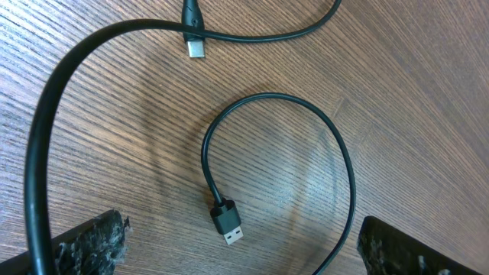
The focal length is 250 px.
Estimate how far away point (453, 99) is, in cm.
22.7
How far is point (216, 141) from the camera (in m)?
0.141
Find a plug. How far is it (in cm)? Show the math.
Location: (225, 214)
Endpoints: (215, 225), (239, 216)
Apparent size = √((239 − 215)² + (225 − 216)²) = 26 px
Real size ≈ 1.5 cm
Distance = focal length × real size / apparent size = 250 × 1.5 / 26 = 14.4 cm
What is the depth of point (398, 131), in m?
0.203
